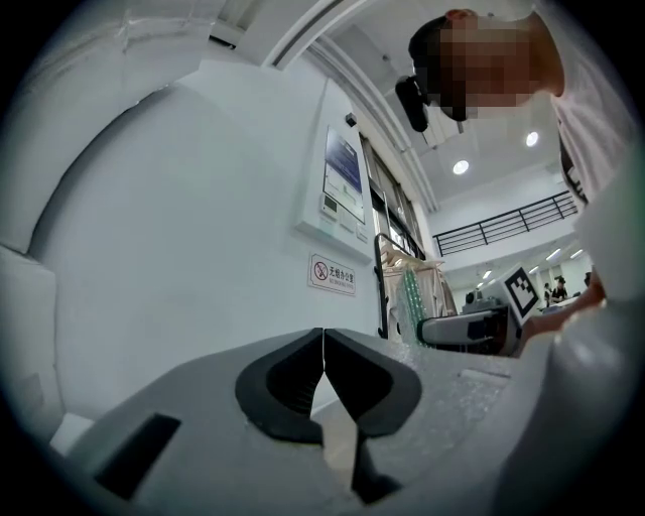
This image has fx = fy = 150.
> How much is the distance from the spot at <446, 180> to the spot at <412, 154> (centimetres)?
~220.0 cm
> Not the pixel distance, the real one: how far is the spot at <336, 194> from the spot at <372, 131> (centimetres)?
The distance is about 348.0 cm.
> Which lies at the greater depth: the spot at <446, 180> or the spot at <389, 270>?
Farther: the spot at <446, 180>
> Give me the depth of the spot at <258, 235>. I need it in centimetres.
38.8 cm, roughly.
> The spot at <258, 235> is how far from the spot at <389, 270> (centimetres)?
Straight line: 91.2 cm.
